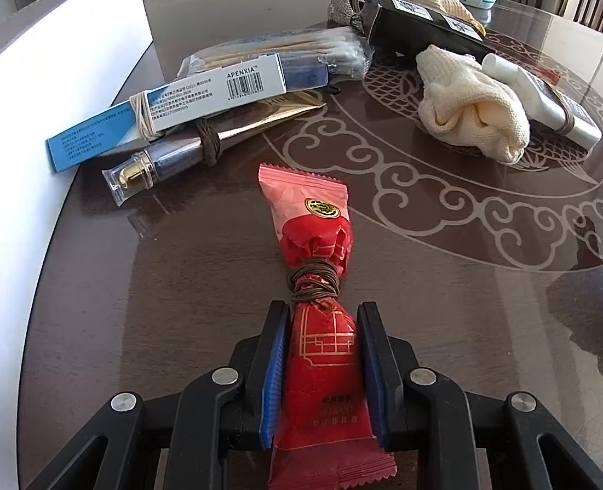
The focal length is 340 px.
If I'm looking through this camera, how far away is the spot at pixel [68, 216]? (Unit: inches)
6.6 inches.
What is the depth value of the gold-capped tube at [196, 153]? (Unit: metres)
0.164 metres.
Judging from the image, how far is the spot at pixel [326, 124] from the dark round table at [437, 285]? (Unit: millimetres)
117 millimetres.
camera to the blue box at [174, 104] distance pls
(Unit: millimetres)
150 millimetres.
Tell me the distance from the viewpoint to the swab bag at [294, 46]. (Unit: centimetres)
20.9 centimetres.
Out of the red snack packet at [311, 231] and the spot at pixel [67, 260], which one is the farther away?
The spot at pixel [67, 260].
